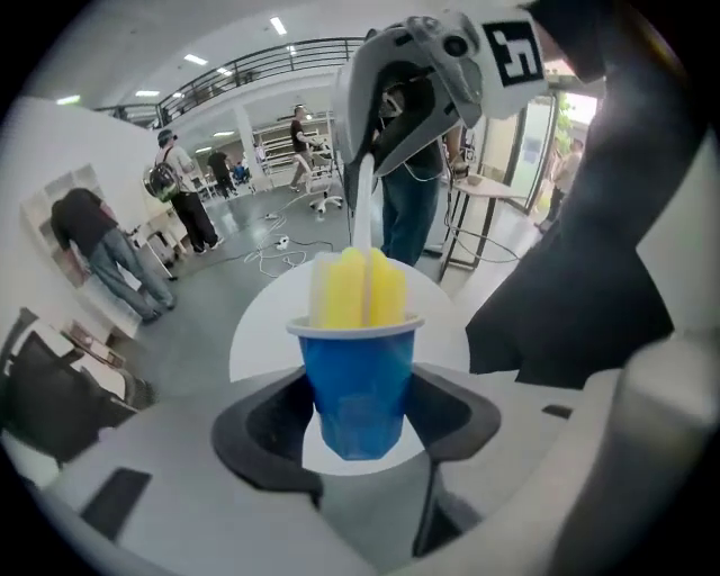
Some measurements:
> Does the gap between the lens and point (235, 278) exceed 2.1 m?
No.
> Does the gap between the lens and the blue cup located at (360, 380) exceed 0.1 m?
No.
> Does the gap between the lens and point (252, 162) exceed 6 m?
No.
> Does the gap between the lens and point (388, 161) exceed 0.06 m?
Yes.
